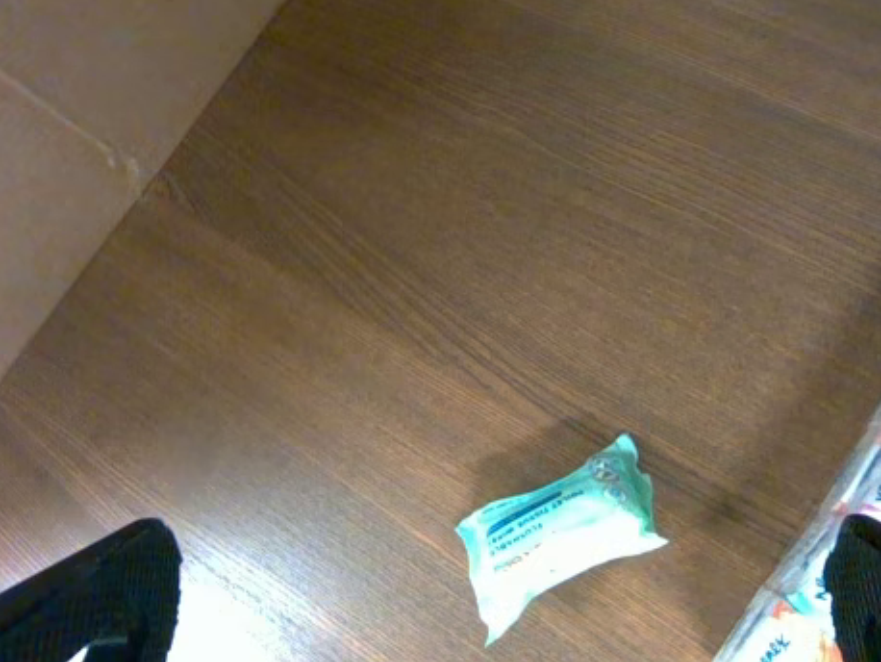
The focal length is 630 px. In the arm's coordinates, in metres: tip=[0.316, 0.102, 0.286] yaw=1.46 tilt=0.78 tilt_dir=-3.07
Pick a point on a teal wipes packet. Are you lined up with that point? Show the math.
Teal wipes packet: at (556, 530)
Where the gripper would land, going straight down: (608, 538)
Gap right in the picture: about -0.028 m
Gap up in the picture: about 0.004 m
Picture right, in the arm's axes = (cos(yaw), sin(yaw)) = (cos(1.46), sin(1.46)) = (0.111, 0.994)
Picture up, in the arm's axes = (-sin(yaw), cos(yaw)) = (-0.994, 0.111)
Move = gap right * picture right + gap up * picture up = -0.028 * (0.111, 0.994) + 0.004 * (-0.994, 0.111) = (-0.007, -0.027) m
Target = tip + move = (0.316, 0.102) + (-0.007, -0.027) = (0.309, 0.075) m
Distance to move = sqrt((-0.007)^2 + (-0.027)^2) = 0.028 m
Lined up (within 0.02 m)? 0.028 >= 0.02, so no
